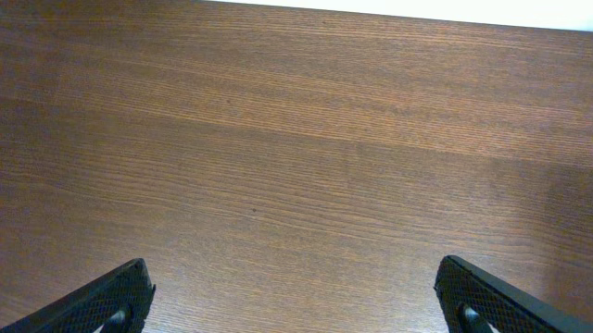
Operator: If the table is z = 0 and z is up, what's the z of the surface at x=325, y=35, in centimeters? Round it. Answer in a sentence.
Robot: Its height is 0cm.
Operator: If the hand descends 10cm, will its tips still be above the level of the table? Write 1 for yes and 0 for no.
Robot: 1
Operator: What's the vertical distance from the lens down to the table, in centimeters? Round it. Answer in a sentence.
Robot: It's 34cm up.
